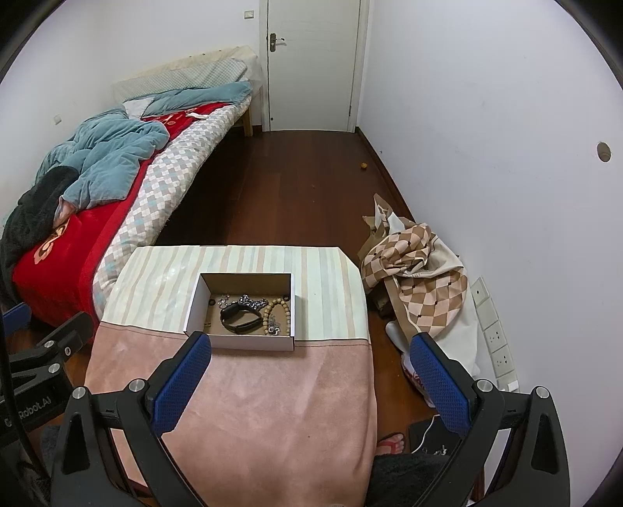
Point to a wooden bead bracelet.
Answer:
[278,308]

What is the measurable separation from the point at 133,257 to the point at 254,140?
73.25 inches

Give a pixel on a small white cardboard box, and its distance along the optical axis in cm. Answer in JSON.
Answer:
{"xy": [249, 343], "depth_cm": 36.8}

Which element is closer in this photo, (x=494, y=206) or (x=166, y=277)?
(x=166, y=277)

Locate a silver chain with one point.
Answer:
(252, 303)

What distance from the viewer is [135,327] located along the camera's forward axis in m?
0.399

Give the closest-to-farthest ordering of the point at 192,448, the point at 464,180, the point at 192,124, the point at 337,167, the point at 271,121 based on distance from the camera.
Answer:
1. the point at 192,448
2. the point at 464,180
3. the point at 192,124
4. the point at 337,167
5. the point at 271,121

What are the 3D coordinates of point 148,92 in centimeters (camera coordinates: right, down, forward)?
(-155.0, -165.5, 145.4)

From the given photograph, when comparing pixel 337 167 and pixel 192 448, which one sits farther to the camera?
pixel 337 167

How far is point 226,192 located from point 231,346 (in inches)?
50.38

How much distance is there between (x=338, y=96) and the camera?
73.80 inches

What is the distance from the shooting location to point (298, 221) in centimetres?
127.9

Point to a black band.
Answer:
(240, 317)

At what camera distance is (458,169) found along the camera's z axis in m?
0.769

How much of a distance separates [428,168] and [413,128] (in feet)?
0.933

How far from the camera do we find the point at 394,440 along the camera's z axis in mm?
616

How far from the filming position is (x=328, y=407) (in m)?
0.343

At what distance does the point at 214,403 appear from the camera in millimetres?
333

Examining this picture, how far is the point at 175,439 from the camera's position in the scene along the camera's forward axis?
10.96 inches

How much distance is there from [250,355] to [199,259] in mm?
262

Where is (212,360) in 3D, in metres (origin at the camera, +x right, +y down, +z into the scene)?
(-0.175, 0.170, 0.381)
